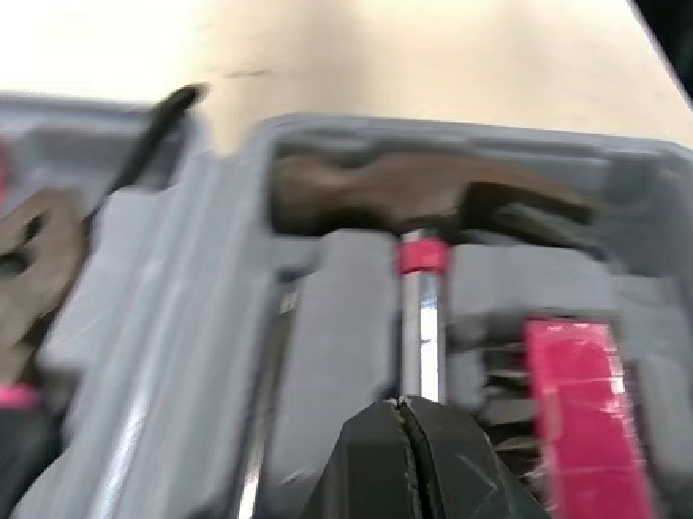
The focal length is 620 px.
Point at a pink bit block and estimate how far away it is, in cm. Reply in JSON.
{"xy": [592, 426], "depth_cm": 10.8}
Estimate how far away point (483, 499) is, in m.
0.07
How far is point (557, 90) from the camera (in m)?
0.21
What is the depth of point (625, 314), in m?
0.14
